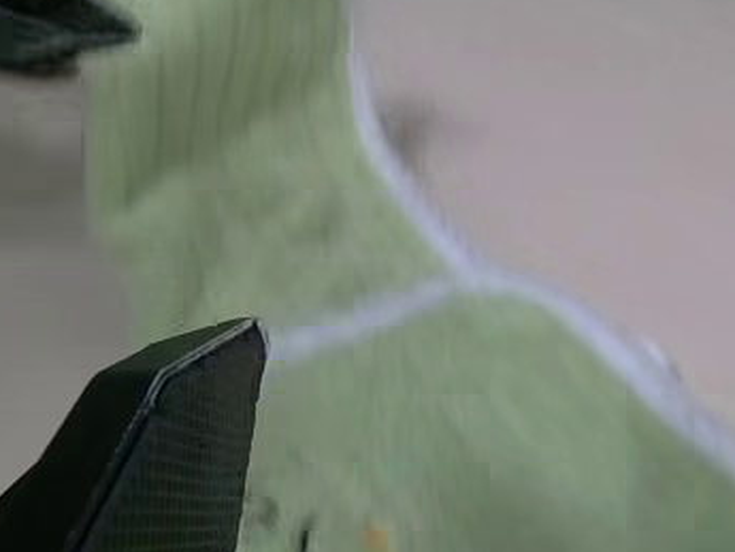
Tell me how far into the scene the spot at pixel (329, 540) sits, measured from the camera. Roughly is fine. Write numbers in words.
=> two hundred nine millimetres
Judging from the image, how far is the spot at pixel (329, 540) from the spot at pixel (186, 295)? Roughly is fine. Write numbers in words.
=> one hundred seven millimetres
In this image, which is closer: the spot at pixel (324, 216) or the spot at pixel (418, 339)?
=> the spot at pixel (418, 339)
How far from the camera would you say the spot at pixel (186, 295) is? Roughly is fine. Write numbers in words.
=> two hundred eighty-four millimetres
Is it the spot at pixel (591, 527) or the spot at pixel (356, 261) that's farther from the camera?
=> the spot at pixel (356, 261)
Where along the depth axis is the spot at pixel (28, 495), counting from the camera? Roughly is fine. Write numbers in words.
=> sixty-seven millimetres
